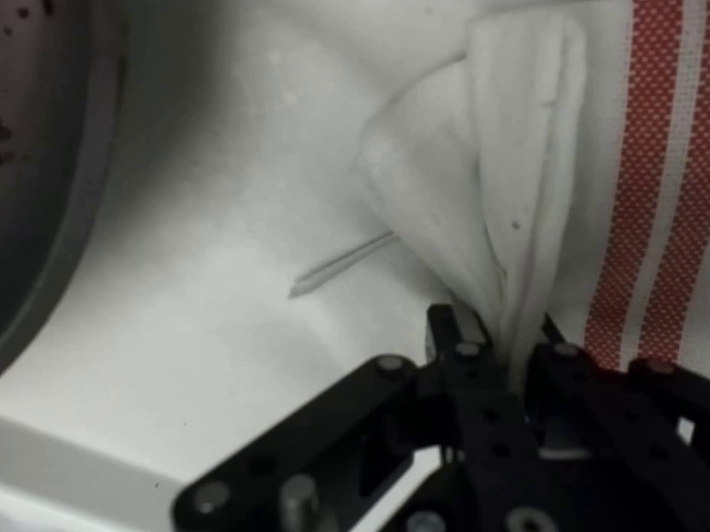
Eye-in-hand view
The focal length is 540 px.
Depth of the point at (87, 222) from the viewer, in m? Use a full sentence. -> Seen from the camera, the point at (87, 222) lies at a depth of 0.125 m.
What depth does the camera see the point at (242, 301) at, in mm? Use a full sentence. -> Looking through the camera, the point at (242, 301) is about 192 mm away.
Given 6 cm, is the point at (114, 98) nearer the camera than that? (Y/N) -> N
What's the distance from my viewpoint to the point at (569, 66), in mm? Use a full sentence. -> In this image, the depth of the point at (569, 66) is roughly 134 mm.
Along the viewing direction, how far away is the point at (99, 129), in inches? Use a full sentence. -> The z-distance from the camera to the point at (99, 129) is 4.8 in.
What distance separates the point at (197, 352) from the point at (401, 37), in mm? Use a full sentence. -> A string stretched from the point at (197, 352) to the point at (401, 37) would measure 131 mm.
